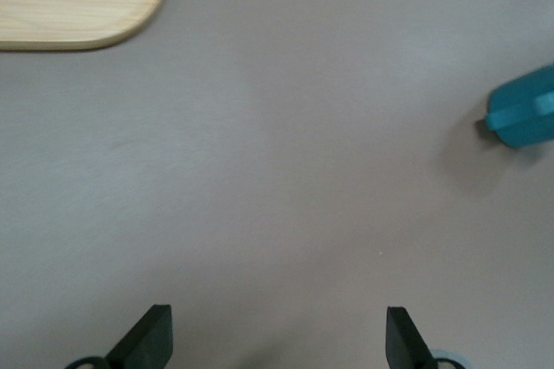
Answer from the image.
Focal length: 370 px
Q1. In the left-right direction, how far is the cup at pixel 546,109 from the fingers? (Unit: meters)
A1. The horizontal offset in the image from the tool tip to the cup at pixel 546,109 is 0.236 meters to the right.

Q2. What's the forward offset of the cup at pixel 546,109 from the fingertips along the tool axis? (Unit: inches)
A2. In the gripper's forward direction, the gap from the tips to the cup at pixel 546,109 measures 7.2 inches.

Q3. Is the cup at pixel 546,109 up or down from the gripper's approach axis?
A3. In the gripper frame, the vertical direction toward the cup at pixel 546,109 is up.

